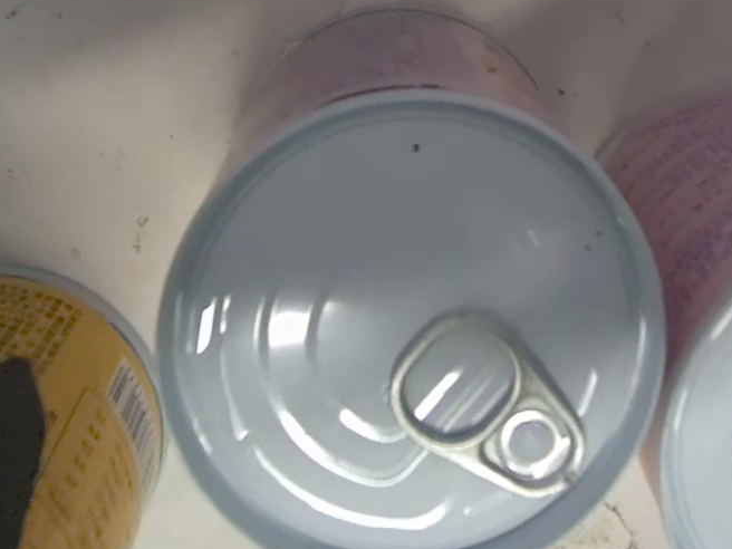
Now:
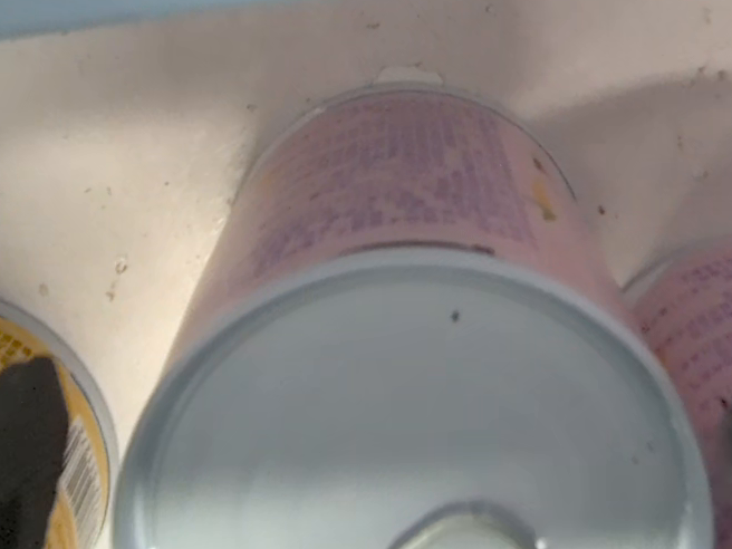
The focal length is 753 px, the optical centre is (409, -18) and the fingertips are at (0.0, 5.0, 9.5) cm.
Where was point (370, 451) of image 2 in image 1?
[365, 276]
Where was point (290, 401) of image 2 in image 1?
[292, 245]
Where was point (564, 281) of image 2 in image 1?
[504, 103]
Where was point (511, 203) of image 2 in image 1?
[459, 62]
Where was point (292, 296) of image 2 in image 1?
[275, 152]
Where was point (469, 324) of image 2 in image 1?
[428, 153]
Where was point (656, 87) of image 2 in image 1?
out of view
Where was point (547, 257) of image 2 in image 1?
[490, 90]
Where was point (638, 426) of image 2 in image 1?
[586, 217]
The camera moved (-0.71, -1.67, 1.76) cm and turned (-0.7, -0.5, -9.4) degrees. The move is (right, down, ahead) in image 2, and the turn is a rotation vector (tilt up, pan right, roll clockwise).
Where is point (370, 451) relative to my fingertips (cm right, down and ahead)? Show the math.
Same point in image 1: (365, 276)
Lens distortion: small
With the camera's turn undone = (365, 276) rotated by (0.7, 0.5, 9.4) degrees = (325, 255)
Parallax in y = 255 − 451 = -196 px
Pixels from centre = 255 − (-18) = 273 px
Depth = (focal length × move down − pixels from centre × move ahead) ÷ parallax = (753 × (-1.67) − 273 × 1.76) ÷ (-196) = (-1257.51 − 480.48) ÷ (-196) = -1737.99 ÷ (-196) = 8.9 cm
Right of the camera ≈ -0.5 cm
Down from the camera ≈ 5.2 cm
From the fingertips = (right, down, depth) − fingertips = (-0.5, 5.2, 8.9) − (0.0, 5.0, 9.5) = (-0.5, 0.2, -0.6) cm
Between the fingers? yes
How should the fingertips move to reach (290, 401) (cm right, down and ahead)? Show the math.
Same point in image 1: (292, 245)
Lens distortion: small
With the camera's turn undone = (292, 245) rotated by (0.7, 0.5, 9.4) degrees = (259, 212)
Parallax in y = 212 − 401 = -189 px
Pixels from centre = 212 − (-18) = 230 px
Depth = (focal length × move down − pixels from centre × move ahead) ÷ parallax = (753 × (-1.67) − 230 × 1.76) ÷ (-189) = (-1257.51 − 404.8) ÷ (-189) = -1662.31 ÷ (-189) = 8.8 cm
Right of the camera ≈ -1.4 cm
Down from the camera ≈ 4.6 cm
From the fingertips = (right, down, depth) − fingertips = (-1.4, 4.6, 8.8) − (0.0, 5.0, 9.5) = (-1.4, -0.4, -0.7) cm
Between the fingers? yes
